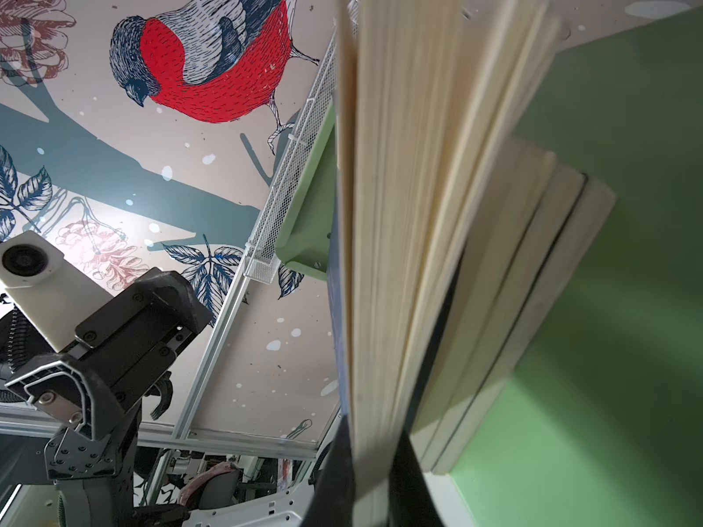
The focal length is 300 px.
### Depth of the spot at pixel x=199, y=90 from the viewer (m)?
0.526 meters.

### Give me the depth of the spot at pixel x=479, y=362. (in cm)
Around 11.3 centimeters.

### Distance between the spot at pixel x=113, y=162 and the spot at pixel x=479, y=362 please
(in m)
roughly 0.664 meters

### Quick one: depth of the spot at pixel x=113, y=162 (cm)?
The camera is 54.4 centimeters from the spot at pixel x=113, y=162.

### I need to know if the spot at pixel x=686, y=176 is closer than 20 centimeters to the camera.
Yes.

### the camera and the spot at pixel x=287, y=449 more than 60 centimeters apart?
Yes.

